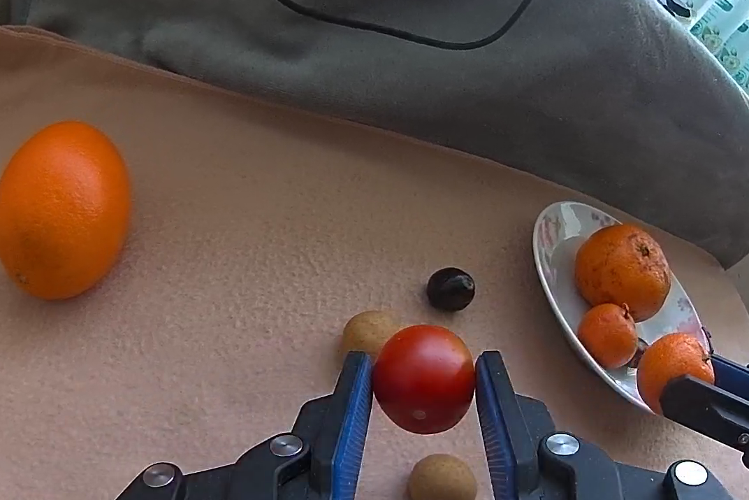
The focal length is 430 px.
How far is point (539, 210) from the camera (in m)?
0.335
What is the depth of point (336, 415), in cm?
8.8
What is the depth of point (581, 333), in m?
0.245
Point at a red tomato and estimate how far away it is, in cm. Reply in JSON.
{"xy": [423, 370], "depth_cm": 11.2}
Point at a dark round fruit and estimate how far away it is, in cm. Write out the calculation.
Pixel: (450, 288)
Edges: (426, 289), (474, 289)
Size in pixels = 474 − 426 = 48 px
Real size ≈ 2.5 cm
Depth = focal length × real size / size in pixels = 430 × 2.5 / 48 = 22.4 cm
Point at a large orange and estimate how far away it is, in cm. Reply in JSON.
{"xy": [620, 263], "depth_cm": 25.5}
